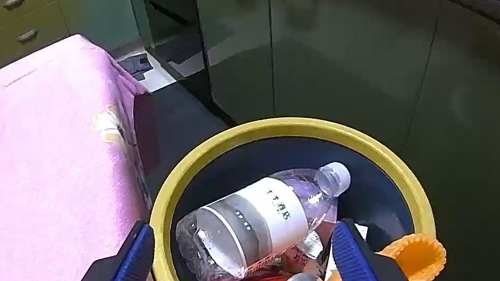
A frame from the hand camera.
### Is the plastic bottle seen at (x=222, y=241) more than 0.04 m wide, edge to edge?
Yes.

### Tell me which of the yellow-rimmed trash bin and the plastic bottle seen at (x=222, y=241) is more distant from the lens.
It would be the yellow-rimmed trash bin.

